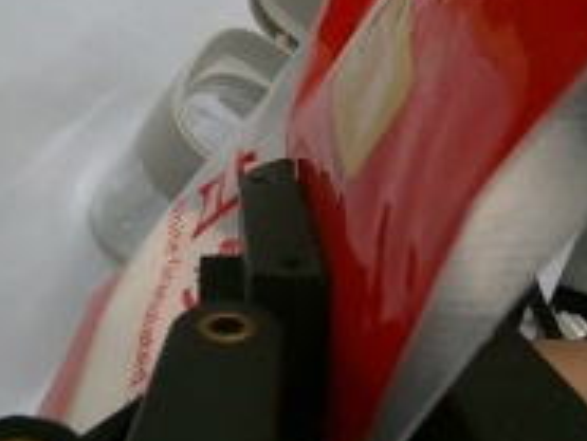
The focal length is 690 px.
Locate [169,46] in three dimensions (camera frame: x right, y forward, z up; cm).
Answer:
(-7.3, 39.5, 10.2)

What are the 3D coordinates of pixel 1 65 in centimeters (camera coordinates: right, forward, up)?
(-14.6, 33.1, 7.8)

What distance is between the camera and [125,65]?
0.372m

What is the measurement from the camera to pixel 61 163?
1.075 ft

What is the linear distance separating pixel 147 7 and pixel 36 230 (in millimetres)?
161

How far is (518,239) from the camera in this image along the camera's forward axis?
0.211ft

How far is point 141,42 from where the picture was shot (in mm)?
385

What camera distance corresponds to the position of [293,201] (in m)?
0.106

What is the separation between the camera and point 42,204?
0.314m

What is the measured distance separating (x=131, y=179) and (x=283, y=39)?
0.088m

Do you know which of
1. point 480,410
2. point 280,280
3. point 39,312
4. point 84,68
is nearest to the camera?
point 480,410

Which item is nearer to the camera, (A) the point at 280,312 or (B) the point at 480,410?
(B) the point at 480,410

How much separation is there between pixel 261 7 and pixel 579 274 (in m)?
1.396

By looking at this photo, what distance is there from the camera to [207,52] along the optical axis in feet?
0.910

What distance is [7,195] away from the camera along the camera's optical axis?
0.306m

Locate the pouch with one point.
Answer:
[493,4]

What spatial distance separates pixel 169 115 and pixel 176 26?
0.572ft

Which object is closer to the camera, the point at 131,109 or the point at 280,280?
the point at 280,280
